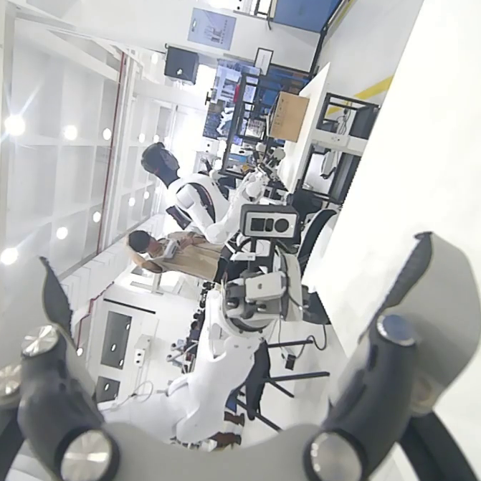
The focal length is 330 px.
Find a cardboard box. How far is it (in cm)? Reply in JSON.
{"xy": [289, 113], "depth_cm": 169.1}
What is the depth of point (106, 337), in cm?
553.1
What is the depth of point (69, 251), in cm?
494.0
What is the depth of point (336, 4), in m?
3.980
